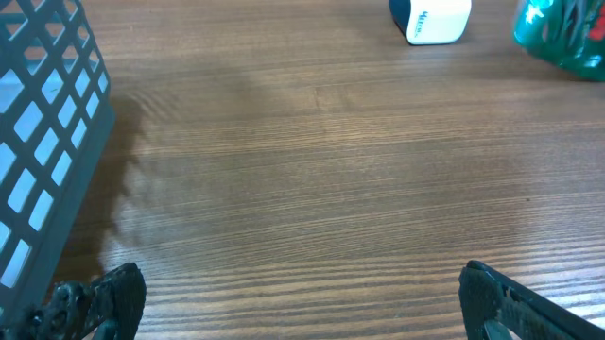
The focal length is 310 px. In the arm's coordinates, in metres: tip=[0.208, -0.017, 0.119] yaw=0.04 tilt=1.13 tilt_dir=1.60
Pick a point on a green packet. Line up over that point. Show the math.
Green packet: at (560, 25)
Spot straight below the gripper: below the picture
Error right in the picture ≈ 0.296 m
Error up in the picture ≈ 0.320 m
Picture right, in the arm's axes = (cos(yaw), sin(yaw)) = (cos(0.04), sin(0.04)) = (0.999, 0.040)
Picture up, in the arm's axes = (-sin(yaw), cos(yaw)) = (-0.040, 0.999)
Move = error right * picture right + error up * picture up = 0.296 * (0.999, 0.040) + 0.320 * (-0.040, 0.999) = (0.283, 0.332) m
Goal = tip + move = (0.208, -0.017) + (0.283, 0.332) = (0.491, 0.315) m
Length of the move = sqrt(0.283^2 + 0.332^2) = 0.436 m
Lined up to begin with (within 0.02 m)? 0.436 >= 0.02, so no
